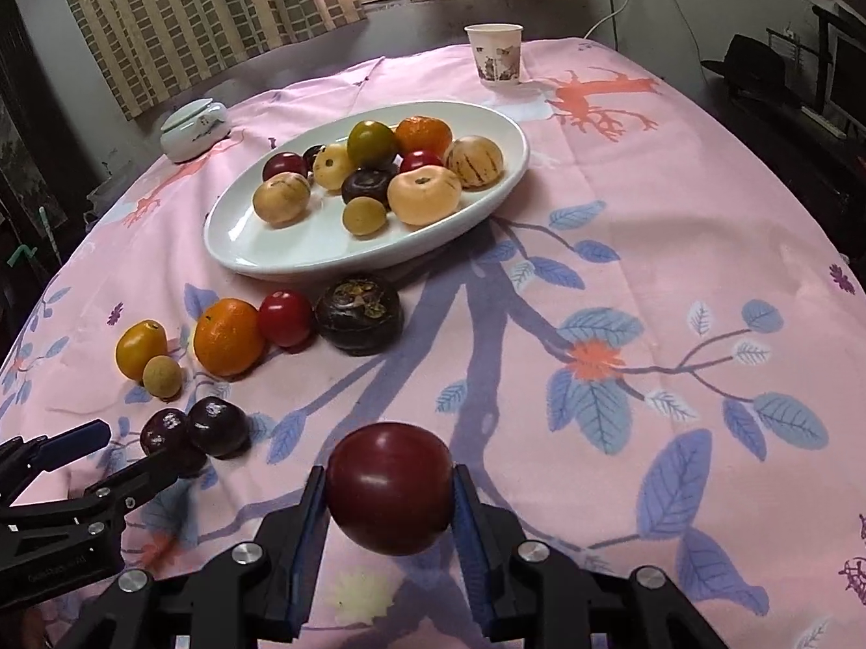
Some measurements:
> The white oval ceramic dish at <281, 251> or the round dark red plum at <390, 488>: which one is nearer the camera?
The round dark red plum
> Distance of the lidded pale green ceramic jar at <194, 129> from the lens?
52.2 cm
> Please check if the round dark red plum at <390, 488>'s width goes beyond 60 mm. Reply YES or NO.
NO
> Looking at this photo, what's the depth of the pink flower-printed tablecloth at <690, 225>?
18.2 cm
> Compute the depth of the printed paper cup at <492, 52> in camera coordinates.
35.5 cm
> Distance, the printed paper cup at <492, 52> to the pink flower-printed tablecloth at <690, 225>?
35.0 cm
